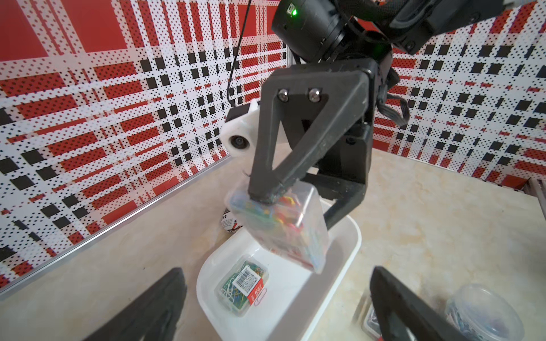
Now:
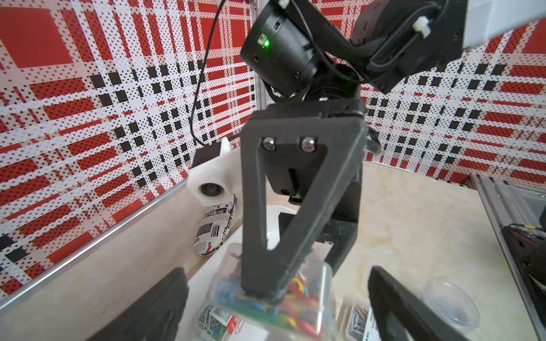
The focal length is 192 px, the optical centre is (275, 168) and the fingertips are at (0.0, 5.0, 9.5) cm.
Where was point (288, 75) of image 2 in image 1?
[314, 43]
